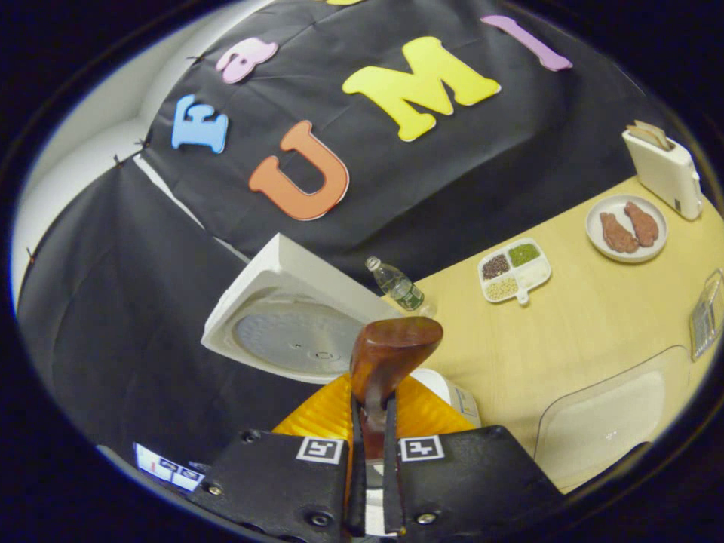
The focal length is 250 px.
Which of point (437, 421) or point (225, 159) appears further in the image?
point (225, 159)

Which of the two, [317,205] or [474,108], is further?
[317,205]

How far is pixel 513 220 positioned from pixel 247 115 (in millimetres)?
918

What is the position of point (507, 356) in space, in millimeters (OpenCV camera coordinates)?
(266, 174, 358)

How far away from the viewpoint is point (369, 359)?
8.0cm

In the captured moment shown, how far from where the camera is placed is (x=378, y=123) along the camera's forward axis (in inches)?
21.30

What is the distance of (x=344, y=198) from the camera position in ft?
2.295

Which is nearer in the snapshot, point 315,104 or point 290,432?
point 290,432

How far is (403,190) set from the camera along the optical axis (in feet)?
2.117

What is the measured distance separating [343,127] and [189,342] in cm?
108.0

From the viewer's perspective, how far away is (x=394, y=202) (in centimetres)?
67.4

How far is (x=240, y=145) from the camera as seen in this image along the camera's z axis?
622 mm

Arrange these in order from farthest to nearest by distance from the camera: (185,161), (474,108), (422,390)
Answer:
(185,161), (474,108), (422,390)

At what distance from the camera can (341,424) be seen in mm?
83

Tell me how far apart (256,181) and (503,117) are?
0.778 metres

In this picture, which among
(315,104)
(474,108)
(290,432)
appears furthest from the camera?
(315,104)

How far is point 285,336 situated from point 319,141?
62.3 cm

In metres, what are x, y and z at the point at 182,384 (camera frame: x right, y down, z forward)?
(-0.876, 0.610, 0.806)

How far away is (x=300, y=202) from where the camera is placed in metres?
0.728

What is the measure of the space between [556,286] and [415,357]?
1.536ft

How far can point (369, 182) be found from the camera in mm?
653

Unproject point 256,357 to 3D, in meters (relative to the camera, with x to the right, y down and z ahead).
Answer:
(-0.135, 0.123, 0.269)

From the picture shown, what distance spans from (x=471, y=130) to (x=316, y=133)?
17.00 inches
